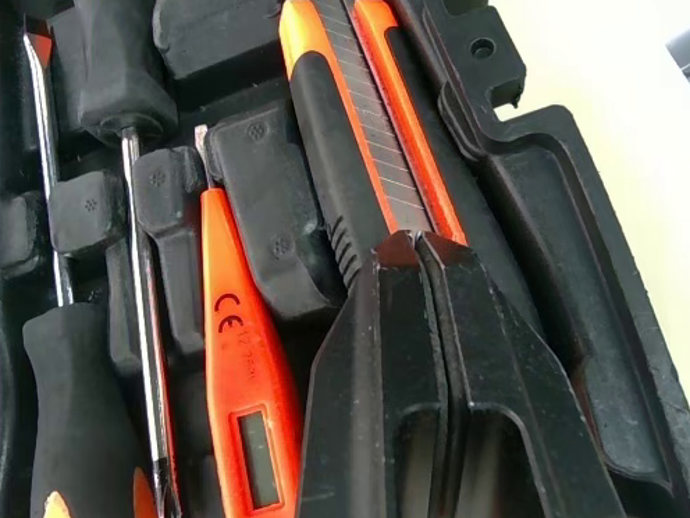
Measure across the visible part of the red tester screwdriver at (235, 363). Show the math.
Physical size ≈ 1.5 cm
Endpoints: (206, 367), (283, 357)
Apparent size = √((283 - 206)² + (367 - 357)²) = 78 px
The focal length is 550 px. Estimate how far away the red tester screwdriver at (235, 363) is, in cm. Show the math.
Distance from the camera = focal length · physical size / apparent size = 550 · 1.5 / 78 = 10.6 cm
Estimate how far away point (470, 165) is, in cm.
11.5
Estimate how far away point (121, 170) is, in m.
0.136
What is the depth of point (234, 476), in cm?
10.1
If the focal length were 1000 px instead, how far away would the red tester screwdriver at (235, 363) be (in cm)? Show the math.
Distance from the camera = focal length · physical size / apparent size = 1000 · 1.5 / 78 = 19.2 cm
